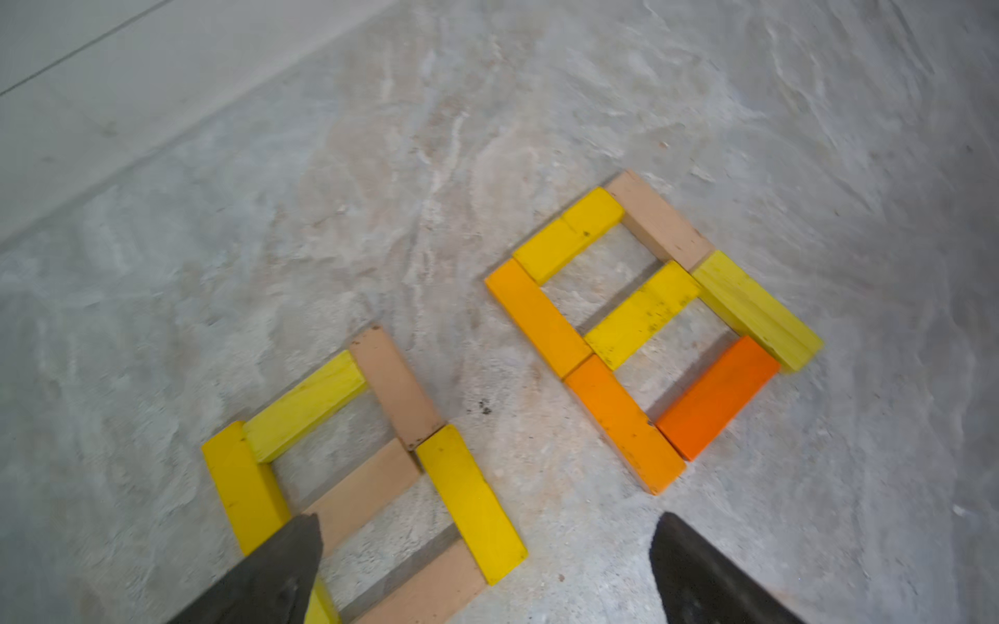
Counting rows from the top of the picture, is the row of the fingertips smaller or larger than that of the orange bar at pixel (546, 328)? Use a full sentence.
The row number is larger for the fingertips.
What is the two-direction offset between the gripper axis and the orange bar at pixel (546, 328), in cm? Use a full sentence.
It's 4.4 centimetres right and 2.7 centimetres down in the gripper's frame.
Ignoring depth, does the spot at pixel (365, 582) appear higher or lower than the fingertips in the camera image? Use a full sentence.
The spot at pixel (365, 582) is lower in the camera image.
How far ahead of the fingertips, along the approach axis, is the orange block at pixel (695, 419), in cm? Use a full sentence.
The along-axis distance from the fingertips to the orange block at pixel (695, 419) works out to 11.3 centimetres.
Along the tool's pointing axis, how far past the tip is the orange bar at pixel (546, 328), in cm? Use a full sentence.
Moving straight along its axis, the tool tip reaches the level of the orange bar at pixel (546, 328) after 16.0 centimetres.
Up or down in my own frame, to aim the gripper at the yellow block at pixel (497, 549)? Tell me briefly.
Move down.
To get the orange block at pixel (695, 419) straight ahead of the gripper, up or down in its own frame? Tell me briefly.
Go down.
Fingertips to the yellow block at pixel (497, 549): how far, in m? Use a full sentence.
The distance separating the yellow block at pixel (497, 549) from the fingertips is 0.139 metres.
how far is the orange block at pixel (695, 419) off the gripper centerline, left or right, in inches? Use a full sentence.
I need to move sideways to line up with the orange block at pixel (695, 419), and the move is 5.3 inches right.
